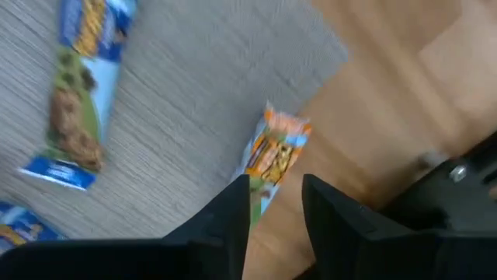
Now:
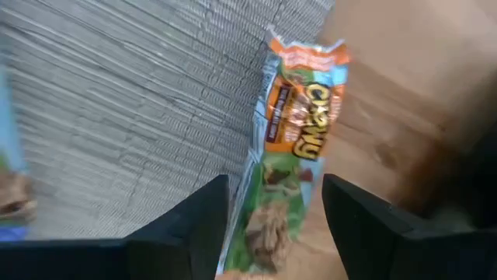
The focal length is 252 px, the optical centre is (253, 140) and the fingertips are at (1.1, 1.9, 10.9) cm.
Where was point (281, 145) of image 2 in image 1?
[255, 172]
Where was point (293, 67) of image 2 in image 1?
[274, 129]
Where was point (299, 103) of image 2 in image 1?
[271, 151]
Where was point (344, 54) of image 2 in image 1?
[308, 129]
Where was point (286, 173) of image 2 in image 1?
[253, 189]
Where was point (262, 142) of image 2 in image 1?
[245, 167]
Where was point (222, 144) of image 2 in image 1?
[221, 159]
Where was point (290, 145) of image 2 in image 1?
[260, 173]
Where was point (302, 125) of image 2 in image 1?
[270, 164]
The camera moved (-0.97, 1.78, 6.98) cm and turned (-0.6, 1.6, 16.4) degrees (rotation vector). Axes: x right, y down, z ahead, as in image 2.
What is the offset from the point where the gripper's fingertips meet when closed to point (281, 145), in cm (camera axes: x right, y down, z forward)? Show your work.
In image 1: (255, 172)
Lens distortion: small
Corrected for the turn = (255, 172) rotated by (0.6, -1.6, -16.4) degrees = (257, 168)
Parallax in x = 257 − 281 = -24 px
Pixels from centre = 257 − 253 = 4 px
Depth = (focal length × move right − pixels from centre × move ahead) / parallax = (252 × (-0.97) − 4 × 6.98) / (-24) = (-244.44 − 27.92) / (-24) = -272.36 / (-24) = 11.3 cm
Right of the camera = (x − centre x) × depth / focal length = (281 − 253) × 11.3 / 252 = 1.3 cm
Down from the camera = (y − centre y) × depth / focal length = (145 − 140) × 11.3 / 252 = 0.2 cm
From the fingertips = (right, down, depth) − fingertips = (1.3, 0.2, 11.3) − (1.1, 1.9, 10.9) = (0.2, -1.7, 0.4) cm
Would closing now pinch that exact spot? maybe
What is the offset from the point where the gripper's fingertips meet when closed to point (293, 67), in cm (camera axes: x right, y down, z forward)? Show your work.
In image 1: (274, 129)
Lens distortion: small
Corrected for the turn = (274, 129) rotated by (0.6, -1.6, -16.4) degrees = (263, 122)
Parallax in y = 122 − 67 = 55 px
Pixels from centre = 122 − 140 = -18 px
Depth = (focal length × move down − pixels from centre × move ahead) / parallax = (252 × 1.78 − (-18) × 6.98) / 55 = (448.56 − (-125.64)) / 55 = 574.2 / 55 = 10.4 cm
Right of the camera = (x − centre x) × depth / focal length = (293 − 253) × 10.4 / 252 = 1.7 cm
Down from the camera = (y − centre y) × depth / focal length = (67 − 140) × 10.4 / 252 = -3.0 cm
From the fingertips = (right, down, depth) − fingertips = (1.7, -3.0, 10.4) − (1.1, 1.9, 10.9) = (0.6, -4.9, -0.5) cm
Would closing now pinch that exact spot? no
